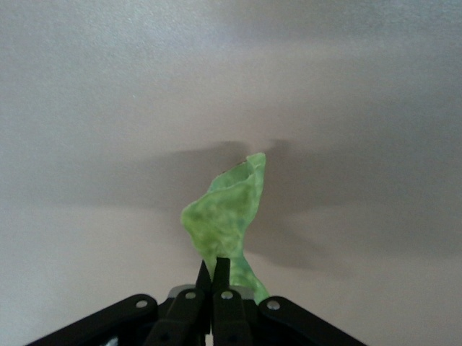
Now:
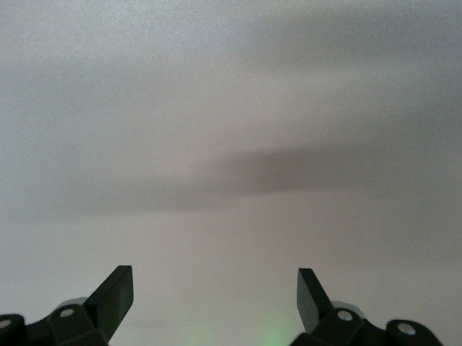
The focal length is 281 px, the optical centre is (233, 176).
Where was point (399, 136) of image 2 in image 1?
[342, 323]
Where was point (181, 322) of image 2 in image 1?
out of view
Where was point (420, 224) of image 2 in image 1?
out of view
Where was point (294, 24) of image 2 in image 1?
[268, 264]
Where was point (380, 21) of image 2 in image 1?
[329, 268]
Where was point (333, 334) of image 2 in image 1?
on the gripper
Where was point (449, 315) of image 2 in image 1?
out of view
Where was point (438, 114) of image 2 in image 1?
[370, 315]
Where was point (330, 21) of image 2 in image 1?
[293, 265]
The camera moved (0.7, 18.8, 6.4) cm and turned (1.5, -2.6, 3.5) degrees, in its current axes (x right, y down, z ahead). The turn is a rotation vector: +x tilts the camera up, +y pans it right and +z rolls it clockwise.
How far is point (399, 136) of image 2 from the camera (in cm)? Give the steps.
Same point in image 1: (342, 323)
Lens distortion: small
With the camera's turn undone = (342, 323) rotated by (-1.5, 2.6, -3.5) degrees = (368, 328)
Disparity in y = 328 - 136 = 192 px
Pixels from centre = 328 - 176 = 152 px
Depth = (focal length · move down - pixels from centre · move ahead) / disparity = (281 · 18.8 - 152 · 6.4) / 192 = (5282.8 - 972.8) / 192 = 4310 / 192 = 22.4 cm
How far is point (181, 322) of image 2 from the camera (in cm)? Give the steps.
Same point in image 1: out of view, so can't triangulate
Depth by eye ≈ 36.2 cm
